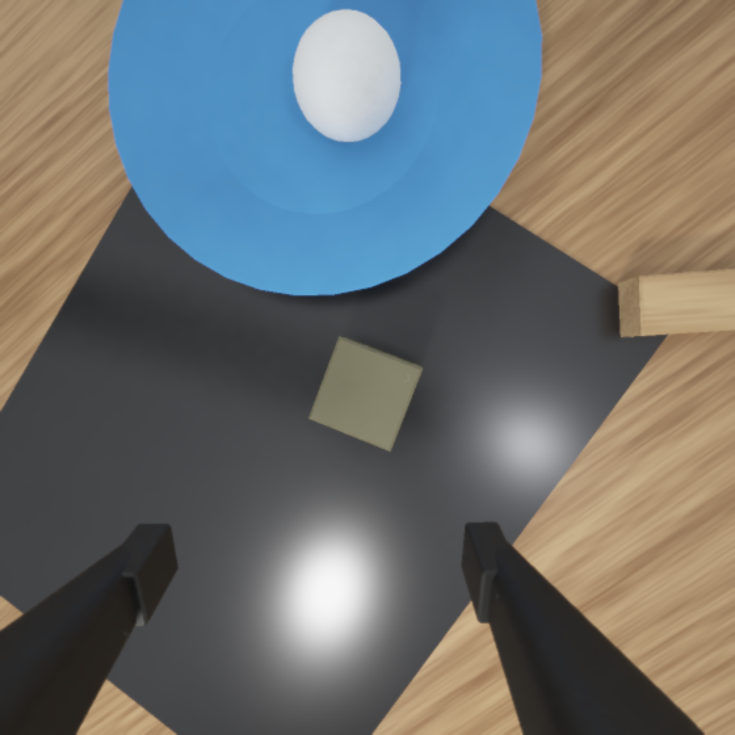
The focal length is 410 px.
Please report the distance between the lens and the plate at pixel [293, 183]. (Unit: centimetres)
~24.9 cm.

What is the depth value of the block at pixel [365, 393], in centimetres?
~20.6 cm.

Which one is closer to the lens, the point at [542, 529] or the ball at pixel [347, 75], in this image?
The ball at pixel [347, 75].

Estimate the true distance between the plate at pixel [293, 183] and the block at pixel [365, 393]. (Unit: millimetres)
~140 mm.

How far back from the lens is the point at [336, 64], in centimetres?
~18.9 cm.

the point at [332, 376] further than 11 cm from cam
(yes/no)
Yes.

